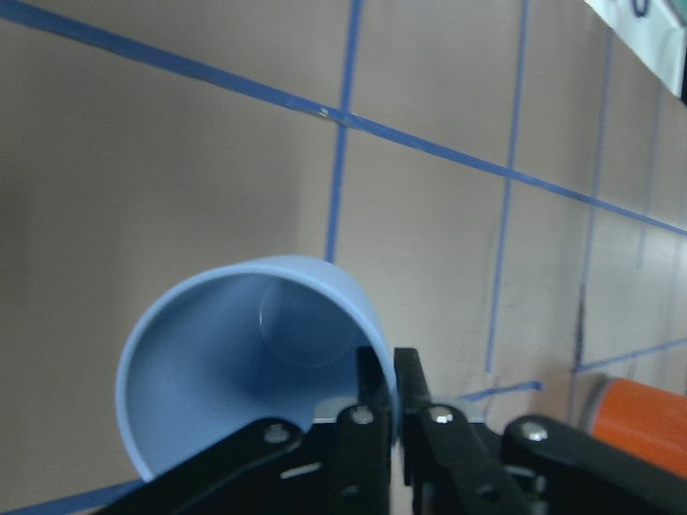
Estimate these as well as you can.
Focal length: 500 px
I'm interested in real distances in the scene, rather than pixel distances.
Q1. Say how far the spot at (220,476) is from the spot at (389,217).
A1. 25.2 centimetres

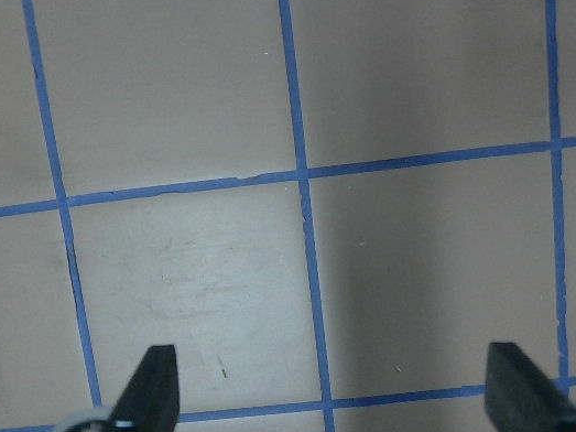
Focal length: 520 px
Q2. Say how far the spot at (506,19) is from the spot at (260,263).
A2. 32.0 centimetres

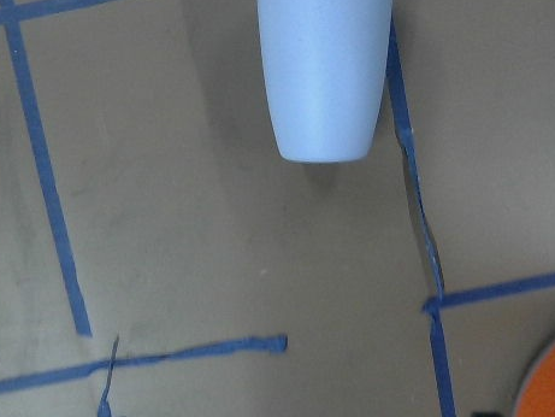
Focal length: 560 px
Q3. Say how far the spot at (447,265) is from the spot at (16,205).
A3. 29.3 centimetres

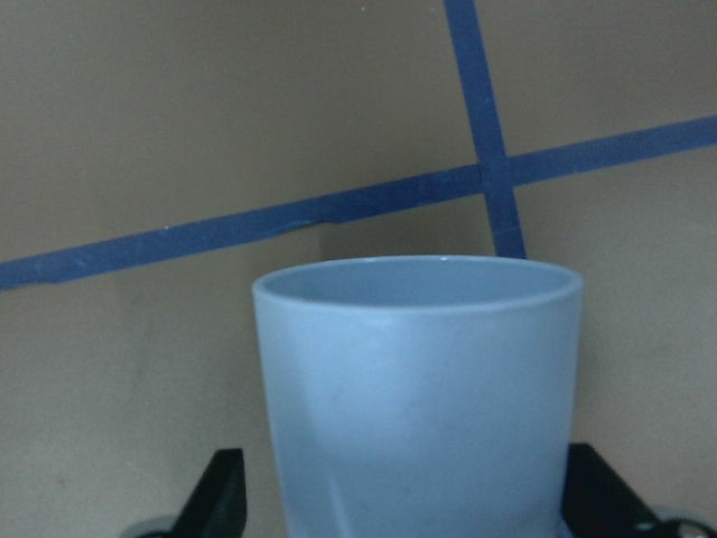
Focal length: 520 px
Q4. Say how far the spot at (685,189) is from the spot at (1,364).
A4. 23.3 centimetres

